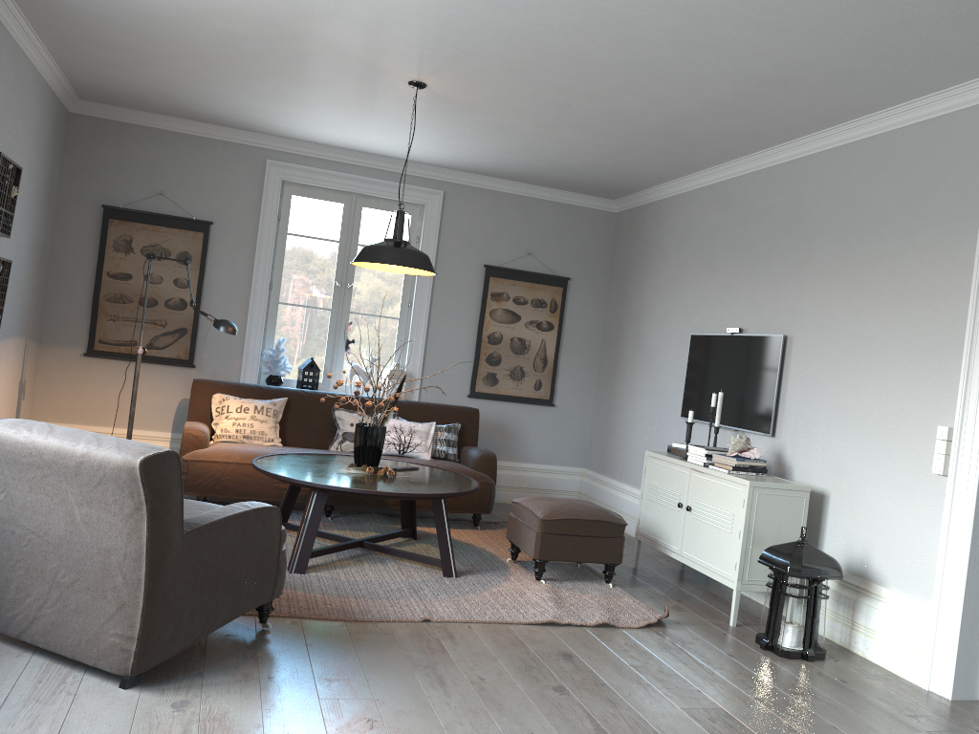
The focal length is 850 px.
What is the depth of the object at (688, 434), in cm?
517.2
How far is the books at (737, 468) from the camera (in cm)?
476.9
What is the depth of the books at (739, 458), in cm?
476.2
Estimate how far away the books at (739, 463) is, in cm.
476.4
